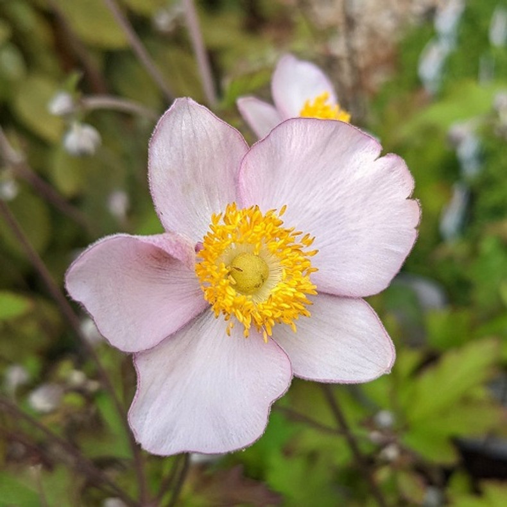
Say the depth of the pale pink petal seen at (337, 200). [centimetres] The pale pink petal seen at (337, 200) sits about 17 cm away.
I want to know how far the yellow stamen ring seen at (255, 269) is from the camera. [centimetres] Somewhere near 18 cm.
which of the green leaf seen at (449, 379) and the pink flower seen at (248, 273) does the camera see from farther away The farther one is the green leaf.
Less than 13 cm between the lens and the surface at (307, 253)? Write 1 for yes and 0 for no. 0
Between the pale pink petal seen at (337, 200) and the green leaf seen at (449, 379), how far is it, in centimetres? Approximately 11 cm.
Identify the one closer to the camera: the surface at (472, 410) or the surface at (148, 361). The surface at (148, 361) is in front.
